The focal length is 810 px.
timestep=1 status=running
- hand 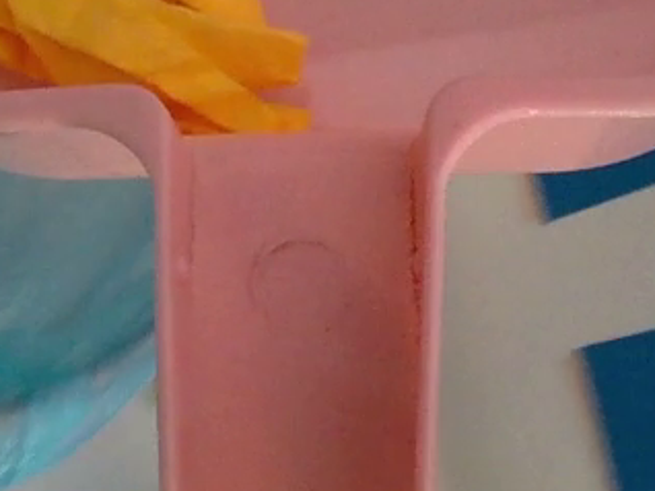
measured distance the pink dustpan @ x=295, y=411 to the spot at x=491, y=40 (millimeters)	63
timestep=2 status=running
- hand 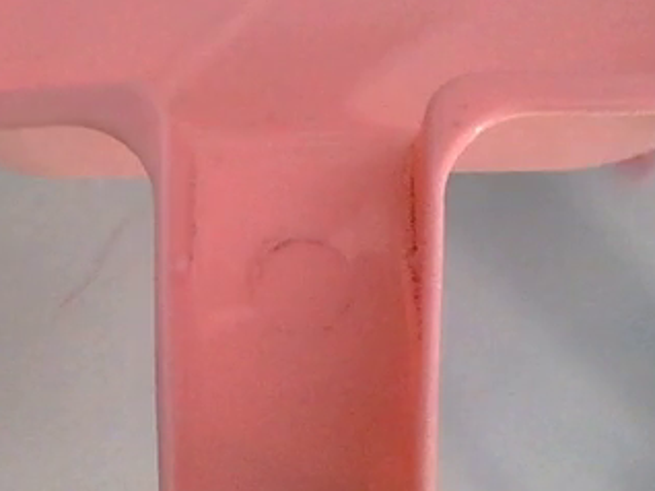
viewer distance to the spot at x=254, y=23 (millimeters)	113
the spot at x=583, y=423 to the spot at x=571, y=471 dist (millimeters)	22
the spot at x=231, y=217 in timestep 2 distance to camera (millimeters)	77
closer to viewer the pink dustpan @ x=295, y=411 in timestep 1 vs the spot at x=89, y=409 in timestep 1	pink dustpan @ x=295, y=411 in timestep 1
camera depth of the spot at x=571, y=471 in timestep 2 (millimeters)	314
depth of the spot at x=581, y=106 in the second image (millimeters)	72
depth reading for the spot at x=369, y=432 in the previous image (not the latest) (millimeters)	74
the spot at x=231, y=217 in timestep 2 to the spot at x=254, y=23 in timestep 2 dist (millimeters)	45
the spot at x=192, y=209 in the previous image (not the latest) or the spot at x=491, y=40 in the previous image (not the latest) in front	spot at x=192, y=209 in the previous image (not the latest)
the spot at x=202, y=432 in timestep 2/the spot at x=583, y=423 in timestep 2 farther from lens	spot at x=583, y=423 in timestep 2
